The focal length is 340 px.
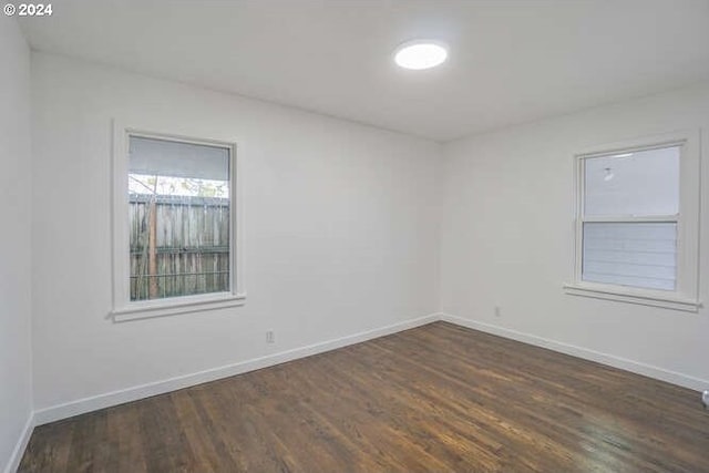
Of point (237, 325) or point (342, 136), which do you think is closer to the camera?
point (237, 325)

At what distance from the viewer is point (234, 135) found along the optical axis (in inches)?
125

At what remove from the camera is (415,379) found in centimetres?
312

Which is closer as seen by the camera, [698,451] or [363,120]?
[698,451]

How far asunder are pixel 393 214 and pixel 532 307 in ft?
6.56

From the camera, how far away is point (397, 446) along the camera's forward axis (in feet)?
7.11

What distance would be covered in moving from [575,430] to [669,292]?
1763 millimetres

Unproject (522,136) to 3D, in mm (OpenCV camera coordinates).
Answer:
(2027, -1204, 4129)

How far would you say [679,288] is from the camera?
3.04 metres

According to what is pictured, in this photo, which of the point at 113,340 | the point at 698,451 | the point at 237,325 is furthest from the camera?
the point at 237,325

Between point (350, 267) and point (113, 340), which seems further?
point (350, 267)

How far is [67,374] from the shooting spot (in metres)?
2.46

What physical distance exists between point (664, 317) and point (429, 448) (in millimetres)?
2604

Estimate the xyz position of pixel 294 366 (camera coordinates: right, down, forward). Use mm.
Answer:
(-603, 1295, 3416)

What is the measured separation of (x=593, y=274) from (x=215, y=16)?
4.12 meters

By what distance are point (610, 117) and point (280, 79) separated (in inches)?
127

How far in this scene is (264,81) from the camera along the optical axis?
2900 mm

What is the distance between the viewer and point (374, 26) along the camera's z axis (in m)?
2.12

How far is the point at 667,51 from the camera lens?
7.87 feet

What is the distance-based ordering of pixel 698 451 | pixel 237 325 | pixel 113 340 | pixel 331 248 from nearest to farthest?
pixel 698 451 < pixel 113 340 < pixel 237 325 < pixel 331 248

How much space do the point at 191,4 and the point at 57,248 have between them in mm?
1905

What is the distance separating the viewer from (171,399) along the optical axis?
274 centimetres

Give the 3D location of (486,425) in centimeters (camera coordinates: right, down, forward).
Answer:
(93, 132, 239)
